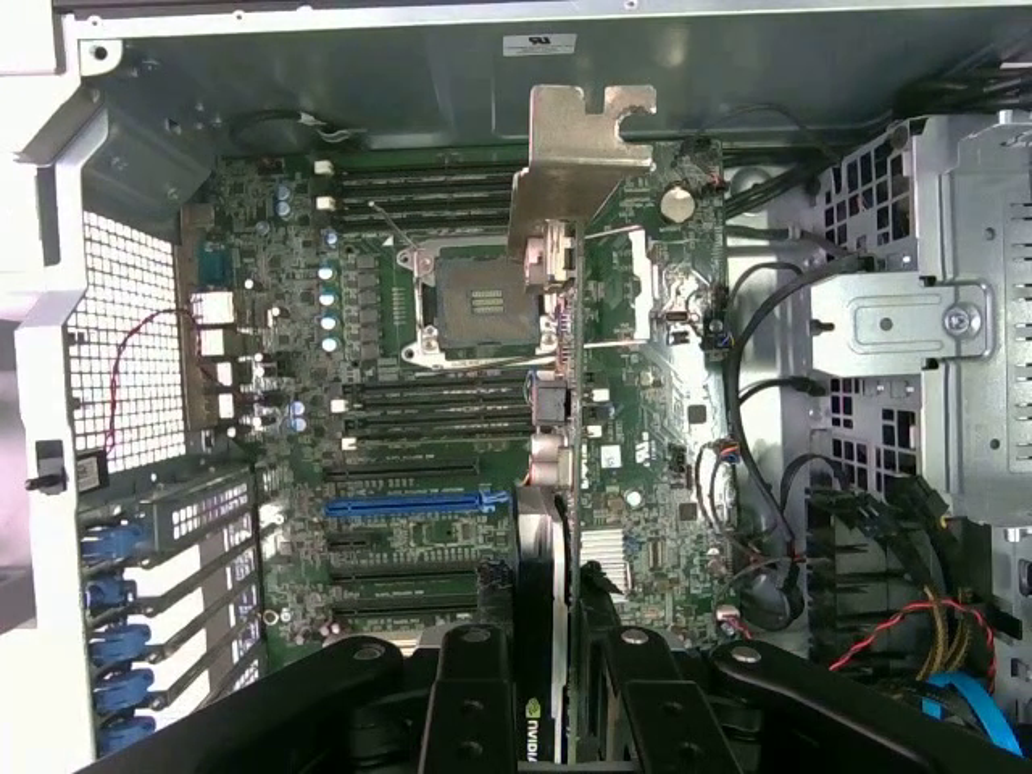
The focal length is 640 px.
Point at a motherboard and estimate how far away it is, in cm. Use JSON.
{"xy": [384, 379], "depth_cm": 37.1}
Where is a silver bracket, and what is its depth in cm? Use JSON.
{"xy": [879, 323], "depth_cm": 29.5}
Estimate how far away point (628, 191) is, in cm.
37.0
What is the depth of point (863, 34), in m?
0.25
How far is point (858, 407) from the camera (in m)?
0.35
